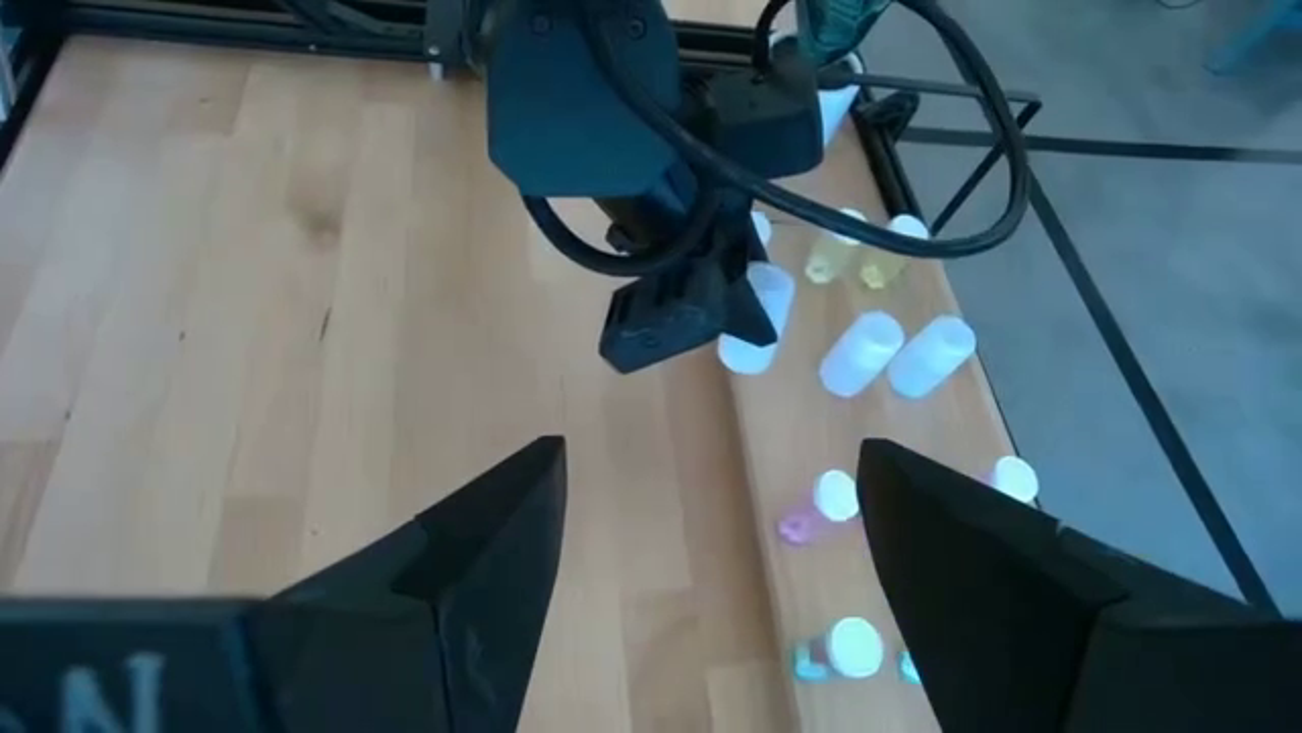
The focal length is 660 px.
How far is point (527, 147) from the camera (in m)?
0.200
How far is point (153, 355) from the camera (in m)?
0.432
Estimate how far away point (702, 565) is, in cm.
42.7
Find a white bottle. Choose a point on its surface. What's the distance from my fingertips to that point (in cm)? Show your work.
Where the fingertips would meet: at (714, 474), depth: about 10.9 cm
White bottle: at (869, 343), depth: about 41.2 cm
Ahead = object depth - fingertip depth = 41.2 - 10.9 = 30.3 cm
Right of the fingertips: about 12.6 cm
Down from the fingertips: about -3.0 cm
Total distance = sqrt(ahead^2 + right^2 + down^2) = sqrt(30.3^2 + 12.6^2 + (-3.0)^2) = 33.0 cm
